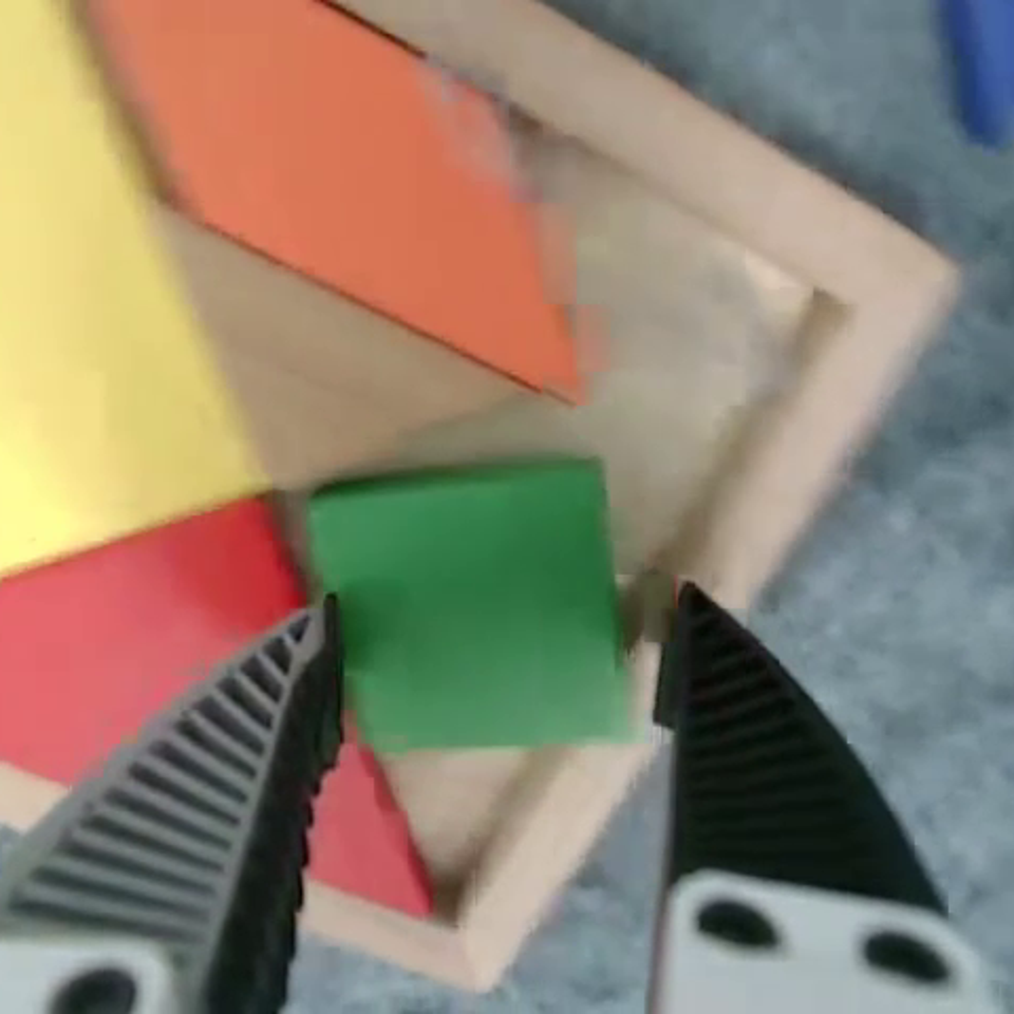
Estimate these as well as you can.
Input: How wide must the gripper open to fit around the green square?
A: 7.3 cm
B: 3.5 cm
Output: B
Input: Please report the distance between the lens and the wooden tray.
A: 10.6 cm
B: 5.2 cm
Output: A
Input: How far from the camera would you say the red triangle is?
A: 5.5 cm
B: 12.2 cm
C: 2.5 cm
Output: B
